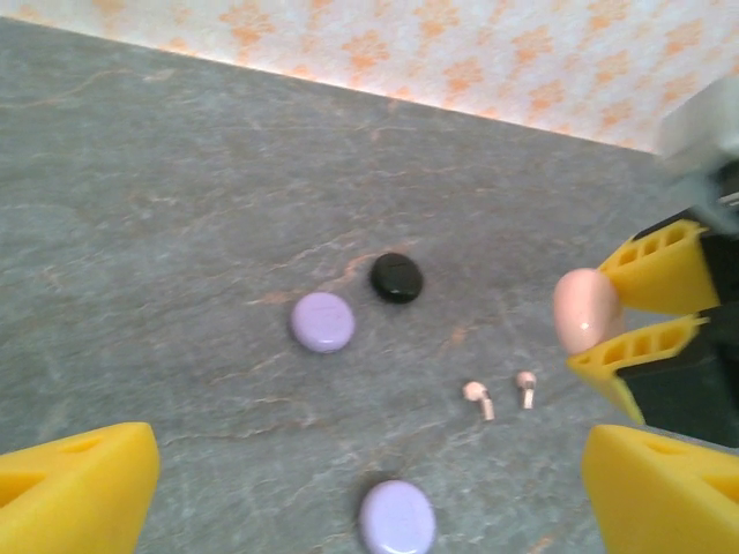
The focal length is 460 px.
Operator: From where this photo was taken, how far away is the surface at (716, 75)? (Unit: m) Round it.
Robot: Somewhere near 0.68 m.
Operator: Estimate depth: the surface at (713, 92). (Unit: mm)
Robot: It's about 150 mm away.
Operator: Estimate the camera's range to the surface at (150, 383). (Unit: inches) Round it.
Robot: Around 12 in.
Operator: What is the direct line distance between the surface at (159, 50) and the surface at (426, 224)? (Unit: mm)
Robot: That's roughly 347 mm.
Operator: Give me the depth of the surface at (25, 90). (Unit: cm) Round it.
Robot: Around 40 cm.
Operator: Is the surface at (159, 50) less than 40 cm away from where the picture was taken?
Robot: No.
